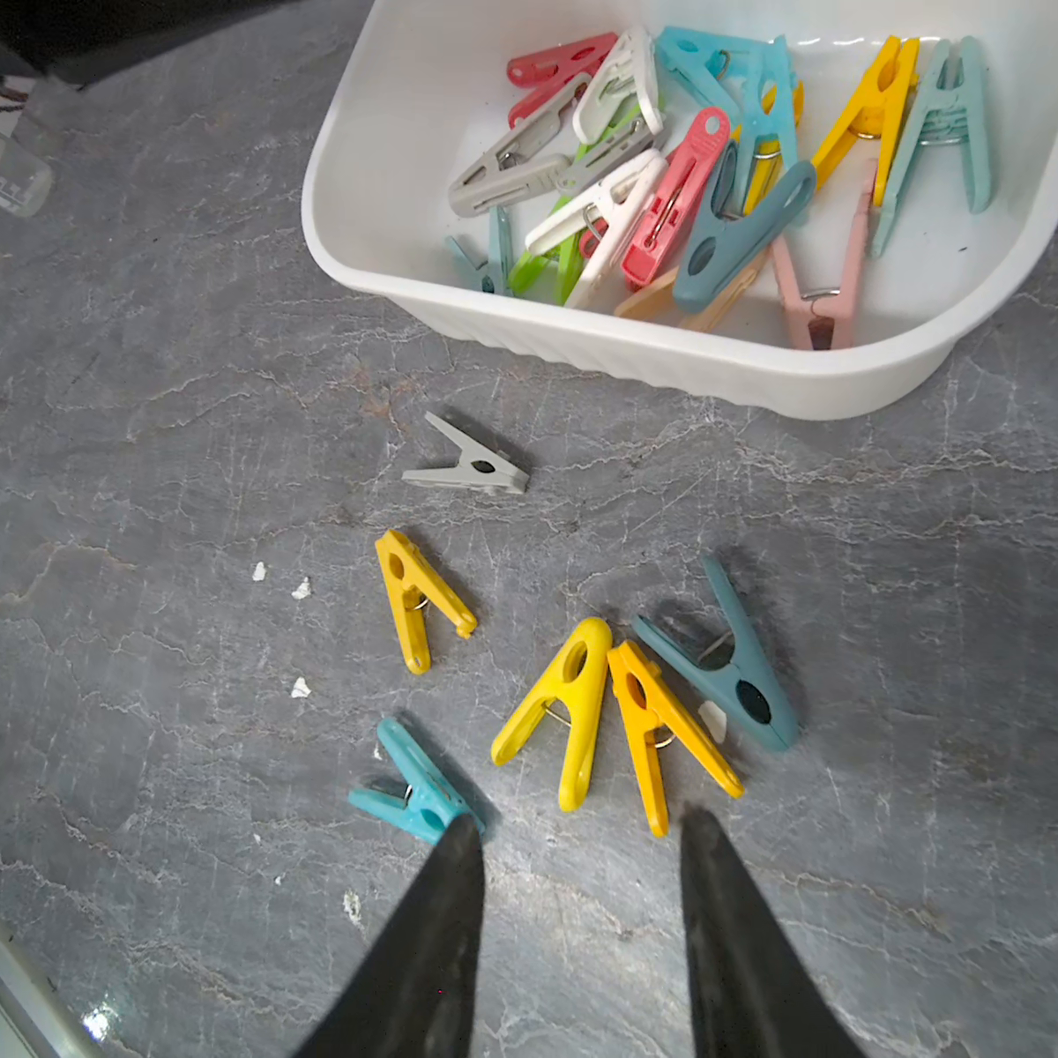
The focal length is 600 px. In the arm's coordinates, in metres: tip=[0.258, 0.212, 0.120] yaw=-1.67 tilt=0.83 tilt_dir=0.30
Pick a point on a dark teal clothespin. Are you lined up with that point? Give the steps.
Dark teal clothespin: at (727, 659)
Spot straight below the gripper: (705, 778)
Offset right in the image: about 0.010 m
Offset up in the image: about 0.035 m
Image right, in the arm's axes = (cos(yaw), sin(yaw)) = (cos(-1.67), sin(-1.67)) = (-0.099, -0.995)
Image up, in the arm's axes = (-sin(yaw), cos(yaw)) = (0.995, -0.099)
Move = offset right * image right + offset up * image up = 0.010 * (-0.099, -0.995) + 0.035 * (0.995, -0.099) = (0.034, -0.013) m
New position = tip + move = (0.258, 0.212) + (0.034, -0.013) = (0.292, 0.199) m
Length of the move = sqrt(0.034^2 + (-0.013)^2) = 0.036 m
Lined up (within 0.02 m)? 0.036 >= 0.02, so no
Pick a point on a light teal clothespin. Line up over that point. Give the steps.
Light teal clothespin: at (412, 796)
Spot straight below the gripper: (705, 778)
Offset right in the image: about -0.106 m
Offset up in the image: about -0.011 m
Image right, in the arm's axes = (cos(yaw), sin(yaw)) = (cos(-1.67), sin(-1.67)) = (-0.099, -0.995)
Image up, in the arm's axes = (-sin(yaw), cos(yaw)) = (0.995, -0.099)
Move = offset right * image right + offset up * image up = -0.106 * (-0.099, -0.995) + (-0.011) * (0.995, -0.099) = (0.000, 0.107) m
New position = tip + move = (0.258, 0.212) + (0.000, 0.107) = (0.258, 0.319) m
Length of the move = sqrt(0.000^2 + 0.107^2) = 0.107 m
Lined up already (within 0.02 m)? 0.107 >= 0.02, so no
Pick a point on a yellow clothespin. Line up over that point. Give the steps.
Yellow clothespin: at (411, 596)
Spot straight below the gripper: (705, 778)
Offset right in the image: about -0.113 m
Offset up in the image: about 0.059 m
Image right, in the arm's axes = (cos(yaw), sin(yaw)) = (cos(-1.67), sin(-1.67)) = (-0.099, -0.995)
Image up, in the arm's axes = (-sin(yaw), cos(yaw)) = (0.995, -0.099)
Move = offset right * image right + offset up * image up = -0.113 * (-0.099, -0.995) + 0.059 * (0.995, -0.099) = (0.070, 0.107) m
New position = tip + move = (0.258, 0.212) + (0.070, 0.107) = (0.328, 0.319) m
Length of the move = sqrt(0.070^2 + 0.107^2) = 0.128 m
Lined up already (within 0.02 m)? 0.128 >= 0.02, so no
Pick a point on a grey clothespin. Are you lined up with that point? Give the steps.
Grey clothespin: at (471, 467)
Spot straight below the gripper: (705, 778)
Offset right in the image: about -0.085 m
Offset up in the image: about 0.106 m
Image right, in the arm's axes = (cos(yaw), sin(yaw)) = (cos(-1.67), sin(-1.67)) = (-0.099, -0.995)
Image up, in the arm's axes = (-sin(yaw), cos(yaw)) = (0.995, -0.099)
Move = offset right * image right + offset up * image up = -0.085 * (-0.099, -0.995) + 0.106 * (0.995, -0.099) = (0.114, 0.074) m
New position = tip + move = (0.258, 0.212) + (0.114, 0.074) = (0.372, 0.286) m
Length of the move = sqrt(0.114^2 + 0.074^2) = 0.136 m
Lined up (within 0.02 m)? 0.136 >= 0.02, so no
